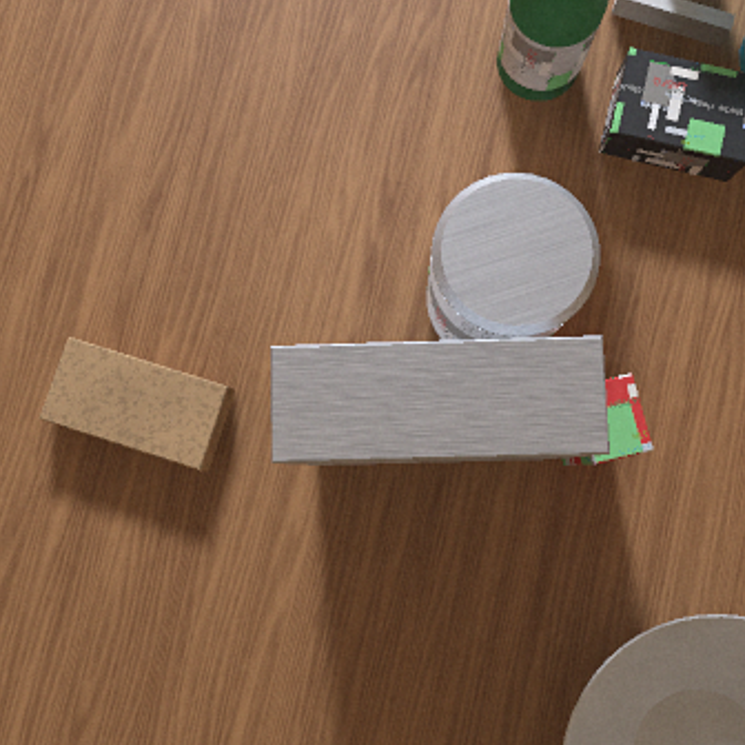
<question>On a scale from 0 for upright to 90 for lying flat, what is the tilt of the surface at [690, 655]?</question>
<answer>~51 degrees</answer>
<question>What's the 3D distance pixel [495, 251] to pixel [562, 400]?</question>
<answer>~9.1 cm</answer>
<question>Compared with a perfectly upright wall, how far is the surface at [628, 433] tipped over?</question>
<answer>~90 degrees</answer>
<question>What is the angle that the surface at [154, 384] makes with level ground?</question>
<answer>~0 degrees</answer>
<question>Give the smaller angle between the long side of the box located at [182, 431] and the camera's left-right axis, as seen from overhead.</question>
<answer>~17 degrees</answer>
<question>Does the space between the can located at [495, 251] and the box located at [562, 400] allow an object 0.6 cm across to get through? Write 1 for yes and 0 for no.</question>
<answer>1</answer>
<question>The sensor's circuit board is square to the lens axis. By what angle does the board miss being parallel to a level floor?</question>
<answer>~7 degrees</answer>
